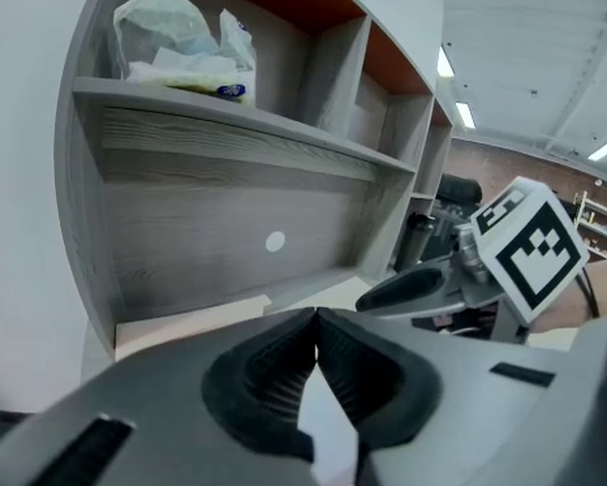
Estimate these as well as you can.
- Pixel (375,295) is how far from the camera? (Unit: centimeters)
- Depth: 20.5cm.
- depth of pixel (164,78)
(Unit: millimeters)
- Close to 116mm.
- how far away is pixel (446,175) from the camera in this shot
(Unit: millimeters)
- 1041mm.
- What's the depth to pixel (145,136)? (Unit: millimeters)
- Pixel (145,136) sits about 199mm away.
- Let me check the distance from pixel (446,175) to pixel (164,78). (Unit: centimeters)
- My estimate is 143.1cm.
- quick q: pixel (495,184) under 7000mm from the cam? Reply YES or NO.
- YES.
